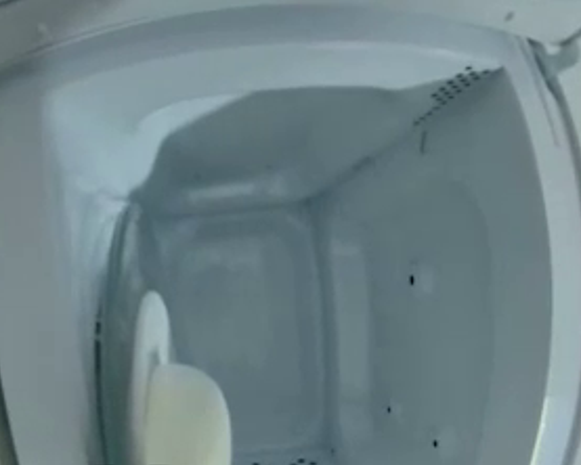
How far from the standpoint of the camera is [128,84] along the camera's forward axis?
0.314ft

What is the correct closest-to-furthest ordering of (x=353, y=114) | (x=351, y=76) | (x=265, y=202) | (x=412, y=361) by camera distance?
(x=351, y=76) → (x=353, y=114) → (x=412, y=361) → (x=265, y=202)

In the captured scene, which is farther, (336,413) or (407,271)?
(336,413)

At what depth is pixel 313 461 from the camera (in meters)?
0.292

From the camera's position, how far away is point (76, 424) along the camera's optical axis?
8.0 centimetres

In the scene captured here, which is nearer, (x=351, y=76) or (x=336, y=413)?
(x=351, y=76)

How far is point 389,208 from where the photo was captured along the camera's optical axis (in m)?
0.255

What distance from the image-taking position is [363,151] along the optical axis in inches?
9.71

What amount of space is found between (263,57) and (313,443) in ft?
1.145

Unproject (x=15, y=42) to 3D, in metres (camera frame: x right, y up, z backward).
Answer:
(-0.069, 0.062, -0.066)

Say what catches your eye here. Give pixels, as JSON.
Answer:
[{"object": "plate", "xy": [143, 355]}]

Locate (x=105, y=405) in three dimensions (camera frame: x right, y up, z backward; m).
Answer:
(-0.064, -0.064, -0.091)

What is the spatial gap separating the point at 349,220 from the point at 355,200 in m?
0.021

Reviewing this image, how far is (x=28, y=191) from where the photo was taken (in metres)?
0.081

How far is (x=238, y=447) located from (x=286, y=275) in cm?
19.3

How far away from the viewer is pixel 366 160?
26.0 centimetres

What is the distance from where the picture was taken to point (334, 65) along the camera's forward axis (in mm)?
119

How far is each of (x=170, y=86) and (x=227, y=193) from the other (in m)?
0.205
